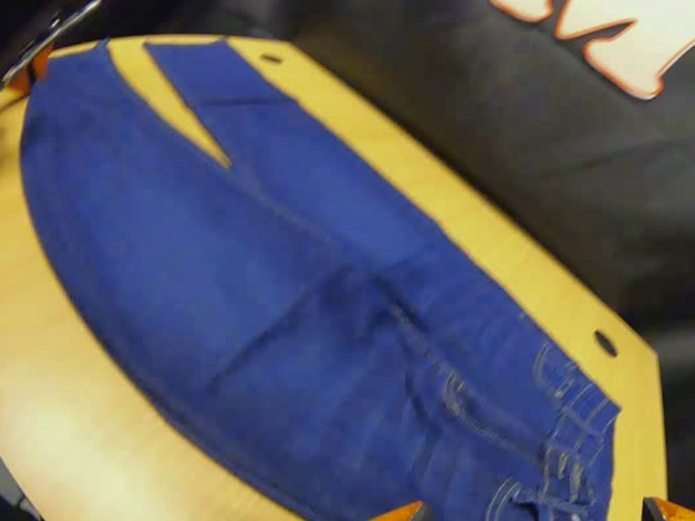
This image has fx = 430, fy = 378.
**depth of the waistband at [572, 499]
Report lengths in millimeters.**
248 millimeters

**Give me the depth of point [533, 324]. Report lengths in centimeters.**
46.8 centimeters

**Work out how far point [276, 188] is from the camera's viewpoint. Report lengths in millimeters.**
446 millimeters

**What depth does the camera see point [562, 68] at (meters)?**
0.505 meters

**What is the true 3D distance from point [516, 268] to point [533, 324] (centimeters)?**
13.4 centimeters

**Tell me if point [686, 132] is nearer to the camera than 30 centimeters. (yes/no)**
no

